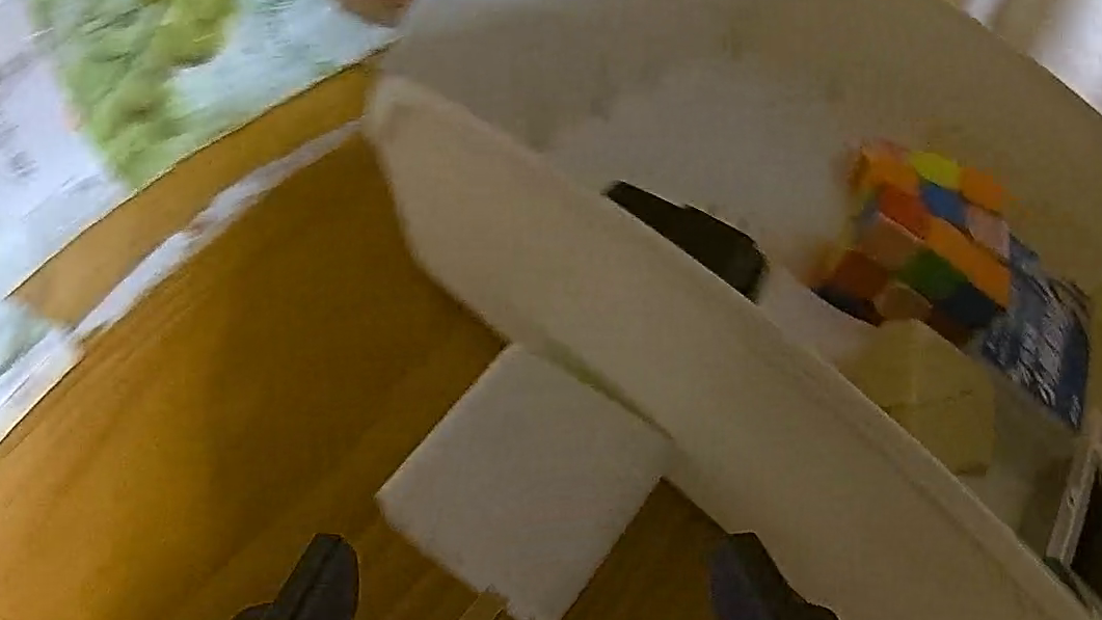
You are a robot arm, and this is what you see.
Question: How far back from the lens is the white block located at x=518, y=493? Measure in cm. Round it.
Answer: The depth is 15 cm.

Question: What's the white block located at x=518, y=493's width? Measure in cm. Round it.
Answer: I'd put it at 5 cm.

